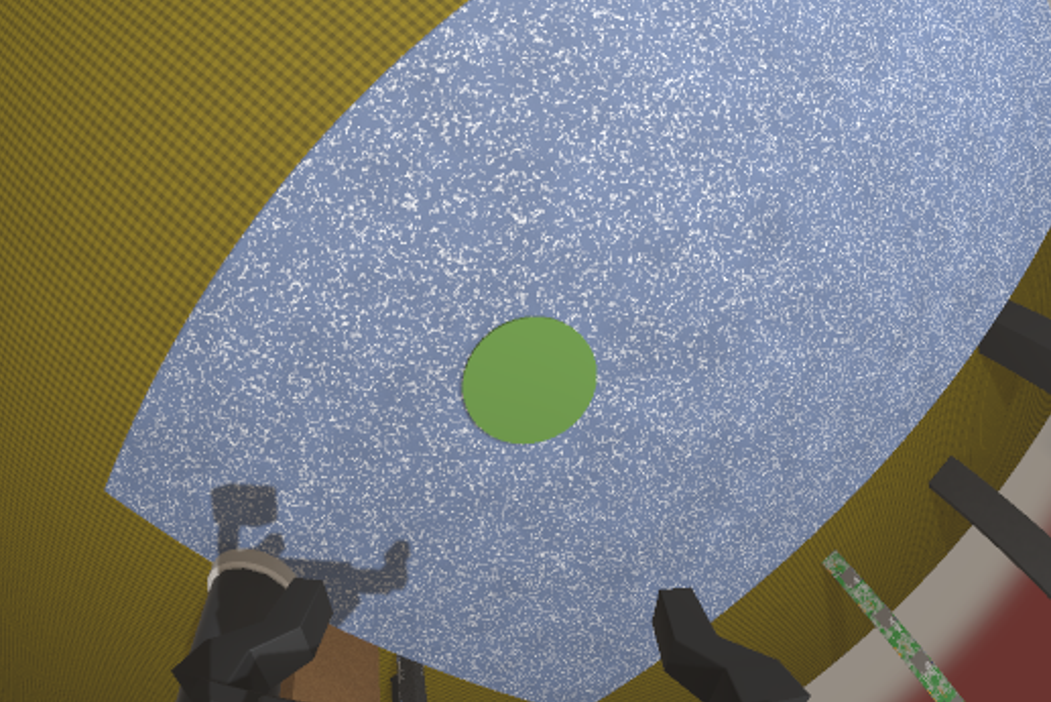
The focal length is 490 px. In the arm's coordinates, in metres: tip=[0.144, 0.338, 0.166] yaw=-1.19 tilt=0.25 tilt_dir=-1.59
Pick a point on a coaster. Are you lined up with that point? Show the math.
Coaster: at (529, 379)
Where the gripper would land: (435, 333)
Offset right in the image ≈ 0.065 m
Offset up in the image ≈ -0.039 m
Image right, in the arm's axes = (cos(yaw), sin(yaw)) = (cos(-1.19), sin(-1.19)) = (0.372, -0.928)
Image up, in the arm's axes = (-sin(yaw), cos(yaw)) = (0.928, 0.372)
Move = offset right · image right + offset up · image up = 0.065 · (0.372, -0.928) + (-0.039) · (0.928, 0.372) = (-0.012, -0.075) m
Goal = tip + move = (0.144, 0.338) + (-0.012, -0.075) = (0.132, 0.263) m
Distance to move = √((-0.012)² + (-0.075)²) = 0.076 m
Lined up (within 0.02 m)? 0.076 ≥ 0.02, so no
